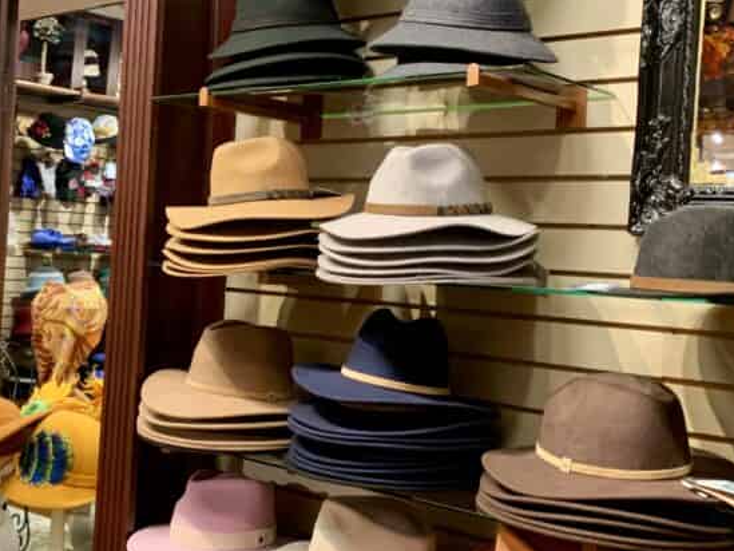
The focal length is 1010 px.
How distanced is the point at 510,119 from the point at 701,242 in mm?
662

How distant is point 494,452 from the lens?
179 centimetres

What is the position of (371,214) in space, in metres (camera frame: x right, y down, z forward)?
(0.01, -0.11, 1.87)

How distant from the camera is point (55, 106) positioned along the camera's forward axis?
2.74 m

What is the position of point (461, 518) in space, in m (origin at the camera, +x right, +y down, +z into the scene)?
(0.19, 0.50, 2.14)

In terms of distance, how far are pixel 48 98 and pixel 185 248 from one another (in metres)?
0.99

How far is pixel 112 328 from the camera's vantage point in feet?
7.25

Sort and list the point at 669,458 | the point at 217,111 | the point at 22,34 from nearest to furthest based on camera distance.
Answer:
1. the point at 669,458
2. the point at 217,111
3. the point at 22,34

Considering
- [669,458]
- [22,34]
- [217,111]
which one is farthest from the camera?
[22,34]

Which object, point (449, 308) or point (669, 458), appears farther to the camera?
point (449, 308)

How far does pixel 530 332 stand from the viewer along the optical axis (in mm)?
2071

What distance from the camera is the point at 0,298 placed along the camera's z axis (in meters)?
2.84

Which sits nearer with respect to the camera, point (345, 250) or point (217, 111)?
point (345, 250)

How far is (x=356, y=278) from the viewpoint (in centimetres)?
181

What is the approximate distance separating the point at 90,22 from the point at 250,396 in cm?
119

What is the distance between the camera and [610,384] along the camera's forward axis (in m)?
1.63

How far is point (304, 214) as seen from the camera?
6.46 ft

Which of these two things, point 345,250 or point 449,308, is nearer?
point 345,250

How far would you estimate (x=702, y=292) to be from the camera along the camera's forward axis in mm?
1509

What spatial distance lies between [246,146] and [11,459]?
1091mm

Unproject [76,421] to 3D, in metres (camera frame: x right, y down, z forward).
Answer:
(-0.73, 0.37, 2.48)

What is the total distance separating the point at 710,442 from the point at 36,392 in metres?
1.64

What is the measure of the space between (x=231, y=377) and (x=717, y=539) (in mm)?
956
